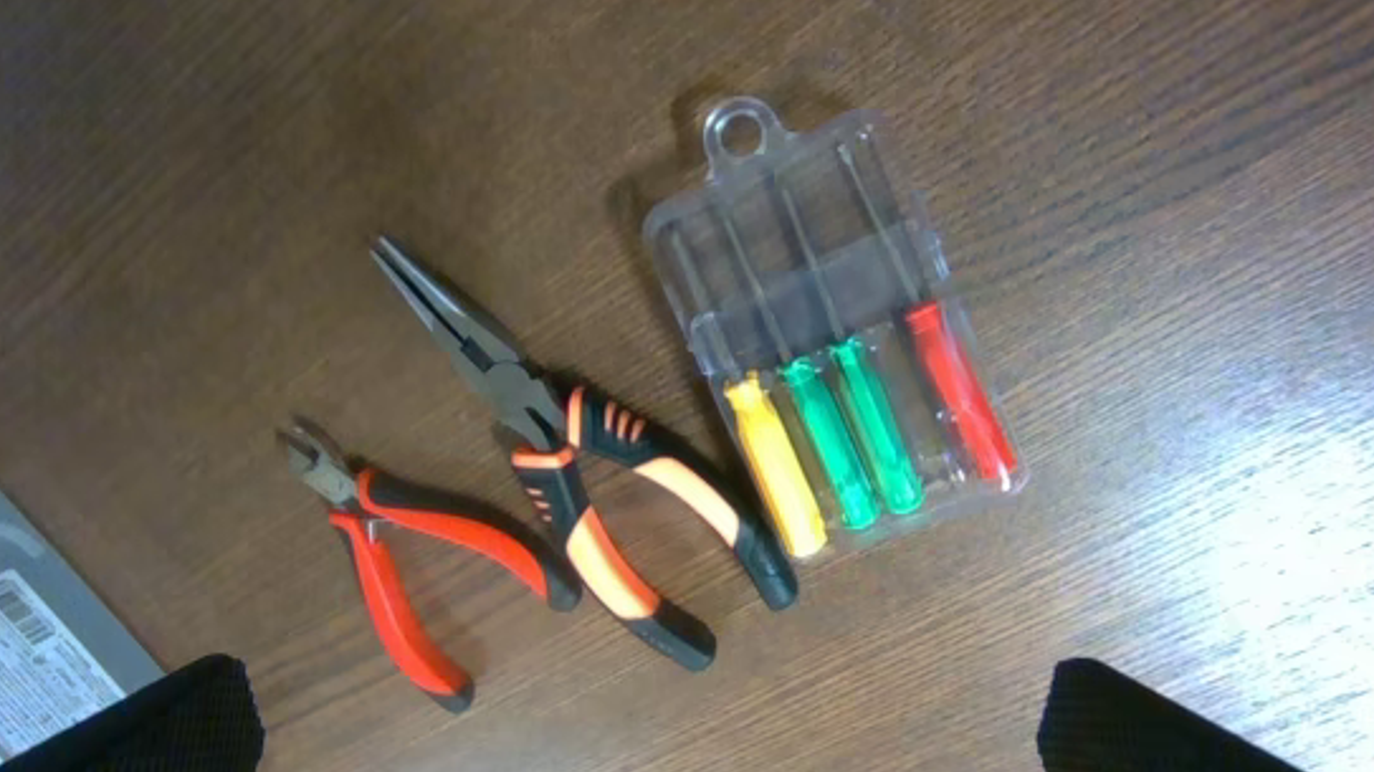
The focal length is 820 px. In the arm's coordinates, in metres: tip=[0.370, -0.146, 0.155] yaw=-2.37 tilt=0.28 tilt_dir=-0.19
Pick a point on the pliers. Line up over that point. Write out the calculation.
Pliers: at (560, 429)
Where the gripper would land: (730, 419)
Offset right in the picture ≈ -0.053 m
Offset up in the picture ≈ -0.007 m
Picture right, in the arm's axes = (cos(yaw), sin(yaw)) = (cos(-2.37), sin(-2.37)) = (-0.717, -0.697)
Picture up, in the arm's axes = (-sin(yaw), cos(yaw)) = (0.697, -0.717)
Move = offset right × picture right + offset up × picture up = -0.053 × (-0.717, -0.697) + (-0.007) × (0.697, -0.717) = (0.033, 0.042) m
New position = tip + move = (0.370, -0.146) + (0.033, 0.042) = (0.403, -0.104) m
Length of the move = √(0.033² + 0.042²) = 0.053 m
Lined up before moving (within 0.02 m)? 0.053 ≥ 0.02, so no
